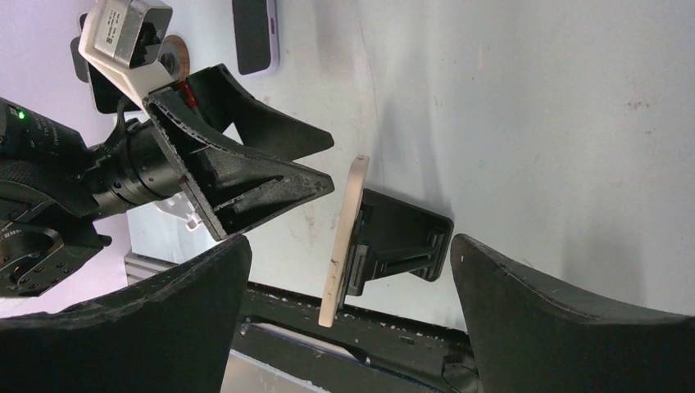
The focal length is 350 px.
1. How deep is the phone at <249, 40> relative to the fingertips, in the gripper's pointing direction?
374 mm
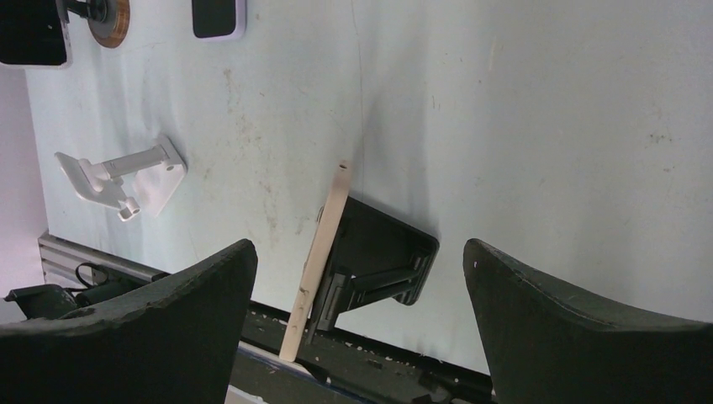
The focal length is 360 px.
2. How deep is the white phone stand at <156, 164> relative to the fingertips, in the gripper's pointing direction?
235 mm
